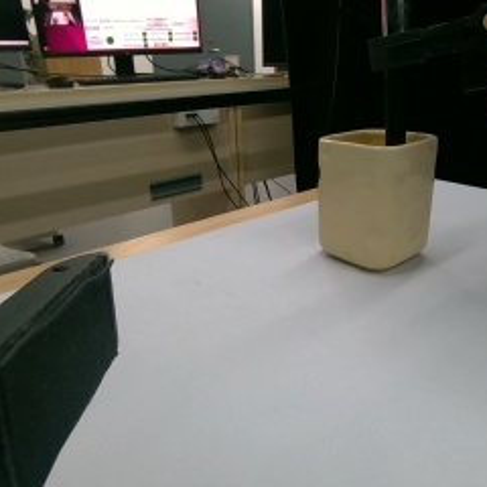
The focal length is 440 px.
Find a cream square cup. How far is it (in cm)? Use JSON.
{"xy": [374, 189], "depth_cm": 35.1}
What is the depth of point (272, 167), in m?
1.83
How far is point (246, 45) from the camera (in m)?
3.16
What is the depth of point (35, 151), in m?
1.29
